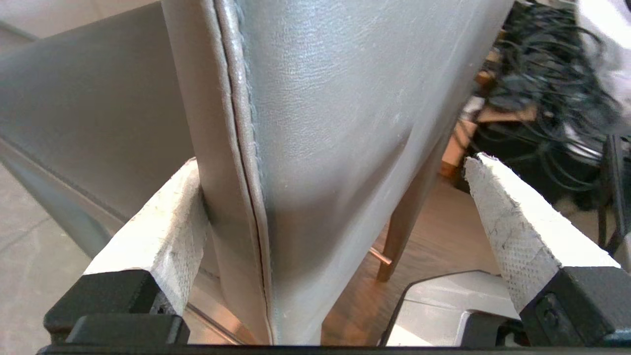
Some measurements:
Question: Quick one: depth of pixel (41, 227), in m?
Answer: Maybe 0.845 m.

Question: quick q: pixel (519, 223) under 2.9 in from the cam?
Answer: No.

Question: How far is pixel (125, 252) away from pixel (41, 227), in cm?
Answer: About 103.6 cm apart.

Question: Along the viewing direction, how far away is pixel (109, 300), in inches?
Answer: Approximately 2.9 in.

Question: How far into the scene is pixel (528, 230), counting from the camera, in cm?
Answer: It's roughly 9.4 cm from the lens.

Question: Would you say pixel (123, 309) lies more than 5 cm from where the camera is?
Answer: Yes.

